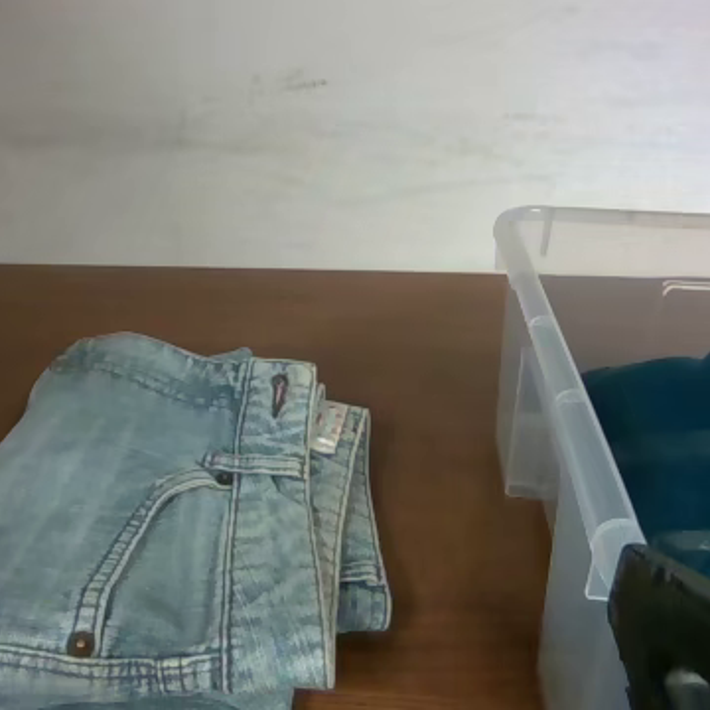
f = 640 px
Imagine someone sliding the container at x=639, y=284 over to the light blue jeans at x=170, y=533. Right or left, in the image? Left.
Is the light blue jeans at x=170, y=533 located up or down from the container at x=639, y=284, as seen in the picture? Down.
